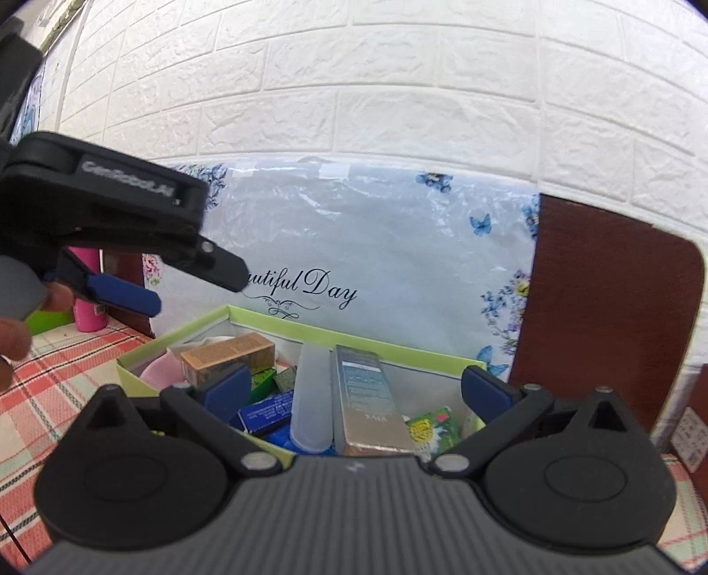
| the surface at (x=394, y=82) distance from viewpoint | 0.275 meters |
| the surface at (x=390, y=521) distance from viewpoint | 0.042 meters |
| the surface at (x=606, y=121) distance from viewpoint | 0.214 meters |
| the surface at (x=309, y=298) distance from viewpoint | 0.326 meters |
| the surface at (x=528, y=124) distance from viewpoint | 0.244 meters |
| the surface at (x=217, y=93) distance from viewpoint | 0.339 meters |
